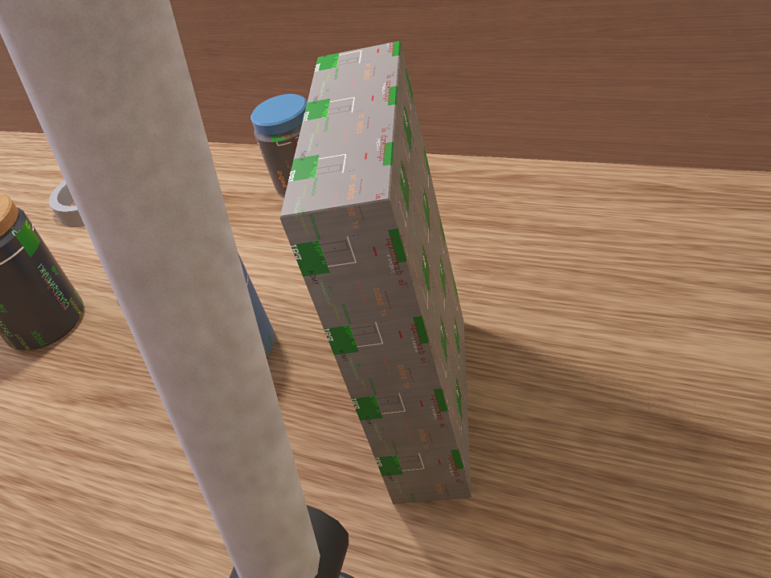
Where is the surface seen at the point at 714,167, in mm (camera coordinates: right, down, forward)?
(721, -267, 1710)

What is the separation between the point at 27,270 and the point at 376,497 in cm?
40.4

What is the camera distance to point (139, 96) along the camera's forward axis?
0.663 feet

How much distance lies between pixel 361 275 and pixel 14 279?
45.5cm

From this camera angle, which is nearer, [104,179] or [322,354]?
[104,179]

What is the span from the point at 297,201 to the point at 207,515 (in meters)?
0.300

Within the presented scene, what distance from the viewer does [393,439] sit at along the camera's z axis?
1.647 feet

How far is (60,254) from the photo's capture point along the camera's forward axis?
2.953 ft

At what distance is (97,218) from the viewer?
227mm

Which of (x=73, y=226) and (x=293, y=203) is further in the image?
(x=73, y=226)

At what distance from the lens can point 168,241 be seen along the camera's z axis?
23.3 centimetres

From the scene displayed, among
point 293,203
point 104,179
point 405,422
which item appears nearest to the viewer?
point 104,179

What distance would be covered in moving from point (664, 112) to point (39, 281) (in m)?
1.600

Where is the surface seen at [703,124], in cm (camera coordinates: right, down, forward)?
(74.7, -38.6, 183.5)

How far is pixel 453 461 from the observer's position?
1.691 feet

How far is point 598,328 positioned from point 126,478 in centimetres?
39.9

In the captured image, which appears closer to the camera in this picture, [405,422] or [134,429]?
[405,422]

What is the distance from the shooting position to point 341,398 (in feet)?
2.094

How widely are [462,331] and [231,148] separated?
0.485 m

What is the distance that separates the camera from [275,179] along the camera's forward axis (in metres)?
0.864

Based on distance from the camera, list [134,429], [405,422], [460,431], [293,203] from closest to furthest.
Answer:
[293,203] < [405,422] < [460,431] < [134,429]

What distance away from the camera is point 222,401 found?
28.6 cm

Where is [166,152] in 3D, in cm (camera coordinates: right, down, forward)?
(-6.0, -3.8, 21.5)
